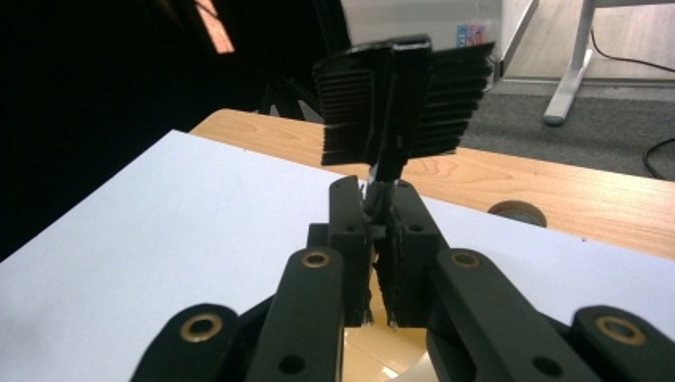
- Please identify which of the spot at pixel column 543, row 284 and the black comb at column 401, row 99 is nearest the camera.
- The black comb at column 401, row 99.
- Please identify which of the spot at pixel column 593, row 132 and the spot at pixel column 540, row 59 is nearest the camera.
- The spot at pixel column 593, row 132.
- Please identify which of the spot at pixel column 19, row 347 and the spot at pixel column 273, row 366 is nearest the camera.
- The spot at pixel column 273, row 366.
